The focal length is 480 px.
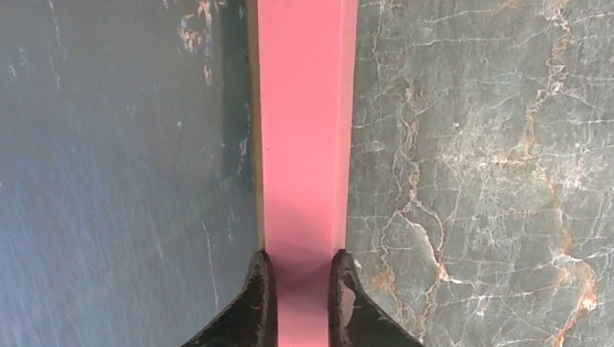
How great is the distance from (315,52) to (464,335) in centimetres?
16.9

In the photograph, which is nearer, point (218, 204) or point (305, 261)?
point (305, 261)

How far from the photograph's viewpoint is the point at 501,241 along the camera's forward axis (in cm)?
20.5

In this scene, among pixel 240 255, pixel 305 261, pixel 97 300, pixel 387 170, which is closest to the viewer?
pixel 305 261

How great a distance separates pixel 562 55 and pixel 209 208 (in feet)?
0.511

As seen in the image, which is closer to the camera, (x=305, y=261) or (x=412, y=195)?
(x=305, y=261)

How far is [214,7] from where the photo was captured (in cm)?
18.5

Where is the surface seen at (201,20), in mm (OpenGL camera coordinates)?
(-41, 58, -187)

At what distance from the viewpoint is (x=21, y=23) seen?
7.90 inches

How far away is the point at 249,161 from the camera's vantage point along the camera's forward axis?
0.205 meters

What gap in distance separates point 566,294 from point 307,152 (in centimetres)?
15.6

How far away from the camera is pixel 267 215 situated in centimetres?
13.0

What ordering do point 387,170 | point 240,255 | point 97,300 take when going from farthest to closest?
point 97,300
point 240,255
point 387,170

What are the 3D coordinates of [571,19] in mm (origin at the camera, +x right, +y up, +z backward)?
(94, 55, -172)

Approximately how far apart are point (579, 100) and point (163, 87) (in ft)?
0.536

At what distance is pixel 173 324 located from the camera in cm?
24.5

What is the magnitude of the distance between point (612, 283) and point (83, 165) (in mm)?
243

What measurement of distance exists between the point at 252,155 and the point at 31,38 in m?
0.104

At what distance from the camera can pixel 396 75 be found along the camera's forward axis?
0.188 meters

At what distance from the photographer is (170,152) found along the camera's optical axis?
0.688ft

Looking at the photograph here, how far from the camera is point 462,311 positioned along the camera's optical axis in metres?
0.220

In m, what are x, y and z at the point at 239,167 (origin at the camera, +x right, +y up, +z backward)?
(-0.029, 0.002, -0.207)

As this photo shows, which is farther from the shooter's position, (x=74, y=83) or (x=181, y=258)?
(x=181, y=258)
